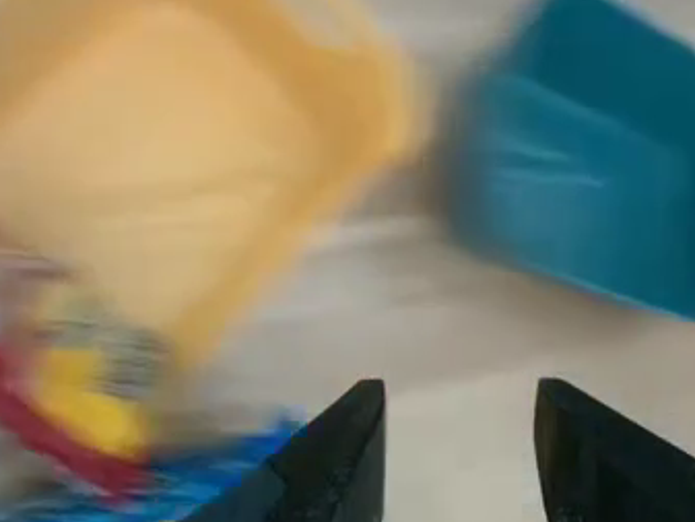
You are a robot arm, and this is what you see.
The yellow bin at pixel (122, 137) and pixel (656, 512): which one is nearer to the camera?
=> Pixel (656, 512)
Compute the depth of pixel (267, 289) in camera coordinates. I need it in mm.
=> 338 mm
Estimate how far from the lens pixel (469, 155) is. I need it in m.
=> 0.345 m
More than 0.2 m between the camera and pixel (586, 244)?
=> Yes
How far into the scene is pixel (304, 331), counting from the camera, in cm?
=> 34.3 cm
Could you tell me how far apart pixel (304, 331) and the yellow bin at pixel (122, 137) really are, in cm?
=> 12.6 cm
